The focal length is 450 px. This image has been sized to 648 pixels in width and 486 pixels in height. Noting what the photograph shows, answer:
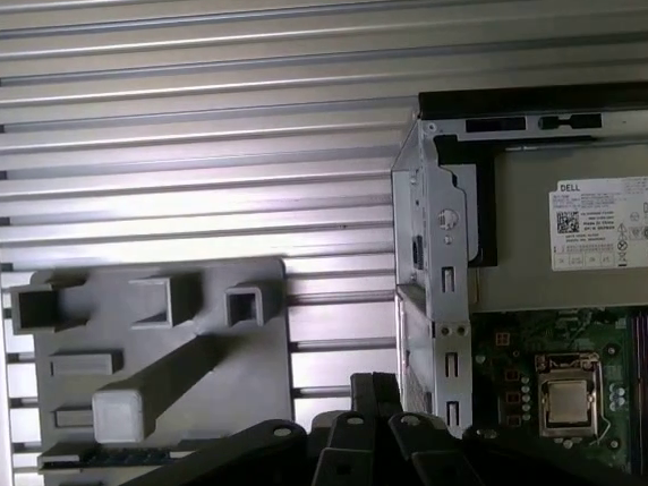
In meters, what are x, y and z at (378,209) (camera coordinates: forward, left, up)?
(0.366, -0.045, 0.028)

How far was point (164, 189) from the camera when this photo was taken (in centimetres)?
38.0

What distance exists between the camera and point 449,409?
196 mm

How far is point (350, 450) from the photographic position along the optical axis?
9.7 cm

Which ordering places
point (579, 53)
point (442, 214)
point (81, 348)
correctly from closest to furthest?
point (442, 214), point (579, 53), point (81, 348)

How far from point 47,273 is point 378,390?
1.150ft

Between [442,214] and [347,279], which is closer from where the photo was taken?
[442,214]

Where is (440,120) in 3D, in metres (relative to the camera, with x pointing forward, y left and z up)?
(0.201, -0.052, 0.055)

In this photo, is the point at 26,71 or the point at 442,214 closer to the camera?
the point at 442,214

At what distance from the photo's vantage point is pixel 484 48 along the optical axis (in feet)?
1.17

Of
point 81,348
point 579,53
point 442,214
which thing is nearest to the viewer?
point 442,214

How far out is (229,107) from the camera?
375mm

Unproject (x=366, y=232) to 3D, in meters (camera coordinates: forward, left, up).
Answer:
(0.367, -0.035, 0.008)

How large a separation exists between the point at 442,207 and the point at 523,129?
0.171 feet

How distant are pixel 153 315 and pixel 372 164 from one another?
0.721 ft

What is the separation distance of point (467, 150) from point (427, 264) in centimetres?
5.5

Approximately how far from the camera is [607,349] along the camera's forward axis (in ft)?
1.12

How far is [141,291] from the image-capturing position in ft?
1.23

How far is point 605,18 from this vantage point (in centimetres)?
34.8

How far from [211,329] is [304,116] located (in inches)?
7.54

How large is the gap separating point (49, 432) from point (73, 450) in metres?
0.03

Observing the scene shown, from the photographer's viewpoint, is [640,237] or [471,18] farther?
[471,18]

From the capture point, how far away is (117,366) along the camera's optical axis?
373 millimetres
